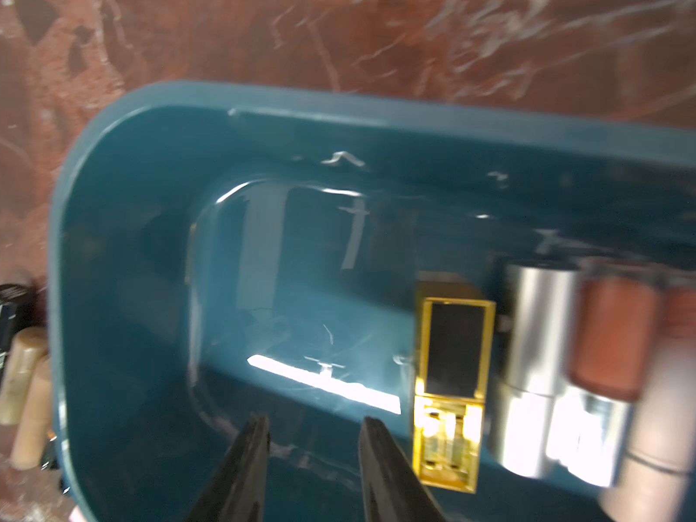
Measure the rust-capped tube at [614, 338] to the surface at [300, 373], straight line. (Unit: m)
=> I get 0.124 meters.
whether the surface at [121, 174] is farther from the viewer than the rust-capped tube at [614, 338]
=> nope
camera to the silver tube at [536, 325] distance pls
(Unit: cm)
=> The silver tube at [536, 325] sits about 11.2 centimeters away.
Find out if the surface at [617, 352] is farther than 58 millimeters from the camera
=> yep
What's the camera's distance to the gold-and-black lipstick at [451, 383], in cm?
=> 11.7 centimeters from the camera.
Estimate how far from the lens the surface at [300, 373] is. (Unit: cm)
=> Roughly 14.9 centimeters from the viewpoint.
